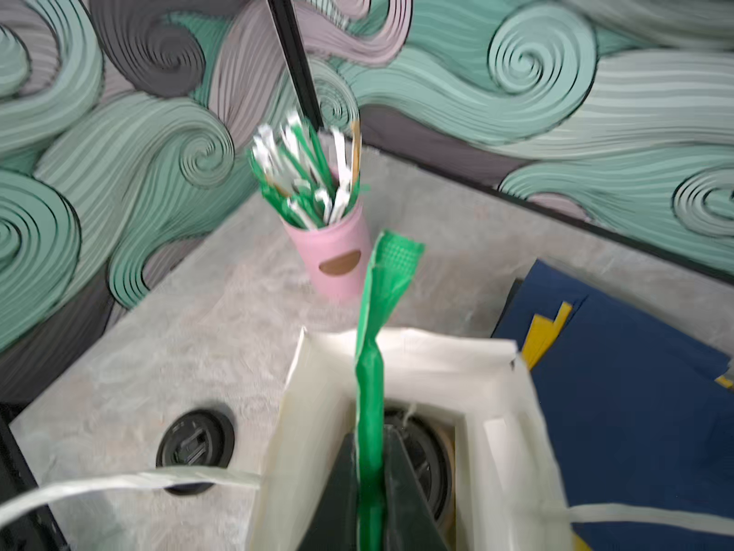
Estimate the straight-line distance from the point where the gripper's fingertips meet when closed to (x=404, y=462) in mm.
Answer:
18

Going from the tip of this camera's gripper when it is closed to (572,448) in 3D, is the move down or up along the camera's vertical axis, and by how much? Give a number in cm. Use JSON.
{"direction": "down", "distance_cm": 11.0}

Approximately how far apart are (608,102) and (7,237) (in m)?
0.803

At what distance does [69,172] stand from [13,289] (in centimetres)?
17.3

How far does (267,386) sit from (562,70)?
55.3 cm

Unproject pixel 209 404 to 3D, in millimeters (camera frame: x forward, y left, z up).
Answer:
(428, 215, -165)

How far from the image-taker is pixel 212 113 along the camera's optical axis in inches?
21.97

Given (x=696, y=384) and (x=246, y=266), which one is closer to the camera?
(x=696, y=384)

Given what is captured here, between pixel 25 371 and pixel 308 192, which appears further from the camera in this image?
pixel 25 371

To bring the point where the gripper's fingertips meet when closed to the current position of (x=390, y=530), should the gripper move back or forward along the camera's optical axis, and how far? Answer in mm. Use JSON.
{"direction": "back", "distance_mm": 33}

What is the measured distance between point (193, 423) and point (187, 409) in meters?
0.051

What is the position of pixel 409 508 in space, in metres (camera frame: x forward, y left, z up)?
(0.068, -0.009, -0.047)

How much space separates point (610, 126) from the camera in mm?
407

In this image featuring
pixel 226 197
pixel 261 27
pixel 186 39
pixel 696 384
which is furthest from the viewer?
pixel 226 197

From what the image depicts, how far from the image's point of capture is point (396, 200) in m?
0.566

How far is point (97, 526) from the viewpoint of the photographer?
0.374 m

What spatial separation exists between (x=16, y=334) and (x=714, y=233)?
1004 millimetres

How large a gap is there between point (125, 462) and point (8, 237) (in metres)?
0.319

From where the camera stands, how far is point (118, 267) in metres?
0.538

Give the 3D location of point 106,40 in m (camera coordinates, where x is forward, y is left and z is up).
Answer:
(0.411, 0.346, 0.292)

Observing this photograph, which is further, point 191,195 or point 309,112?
point 309,112

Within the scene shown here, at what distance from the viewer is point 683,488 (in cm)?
28.3

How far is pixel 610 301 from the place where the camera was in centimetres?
33.9

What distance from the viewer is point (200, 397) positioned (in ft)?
1.427

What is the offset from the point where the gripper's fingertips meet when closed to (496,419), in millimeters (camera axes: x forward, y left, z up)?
(76, -71, -25)

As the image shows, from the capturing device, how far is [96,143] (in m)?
0.447

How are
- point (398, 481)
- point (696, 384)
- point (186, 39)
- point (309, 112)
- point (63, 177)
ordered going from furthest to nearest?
1. point (309, 112)
2. point (186, 39)
3. point (63, 177)
4. point (696, 384)
5. point (398, 481)
